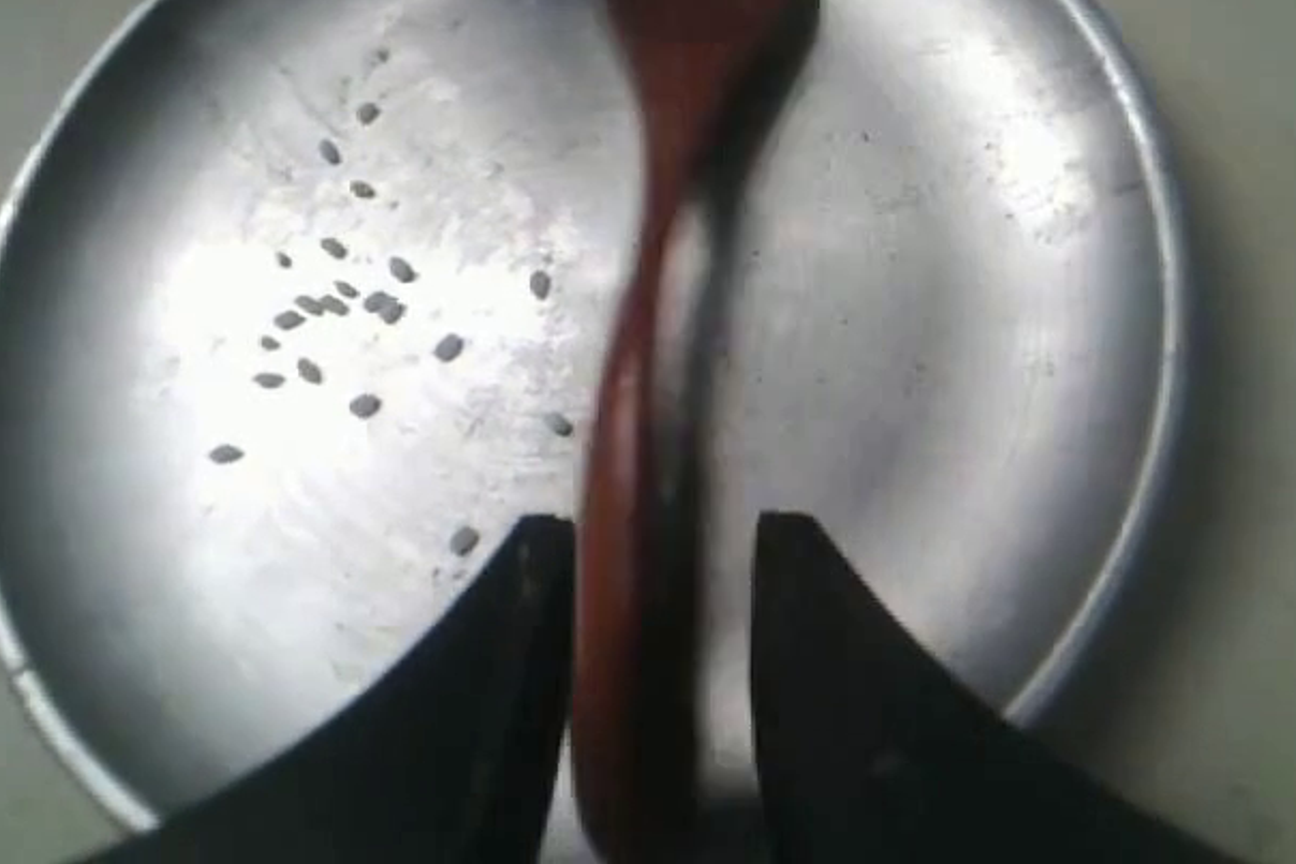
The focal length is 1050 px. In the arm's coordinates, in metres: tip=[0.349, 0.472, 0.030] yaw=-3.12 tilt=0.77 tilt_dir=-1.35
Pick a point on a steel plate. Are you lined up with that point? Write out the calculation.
Steel plate: at (949, 382)
Where the gripper would land if lowered straight down: (714, 627)
Gap right in the image ~ 0.038 m
Gap up in the image ~ 0.037 m
Image right, in the arm's axes = (cos(yaw), sin(yaw)) = (cos(-3.12), sin(-3.12)) = (-1.000, -0.022)
Image up, in the arm's axes = (-sin(yaw), cos(yaw)) = (0.022, -1.000)
Move = gap right * image right + gap up * image up = 0.038 * (-1.000, -0.022) + 0.037 * (0.022, -1.000) = (-0.037, -0.038) m
Goal = tip + move = (0.349, 0.472) + (-0.037, -0.038) = (0.312, 0.434) m
Length of the move = sqrt((-0.037)**2 + (-0.038)**2) = 0.053 m
Lined up (within 0.02 m)? 0.053 >= 0.02, so no
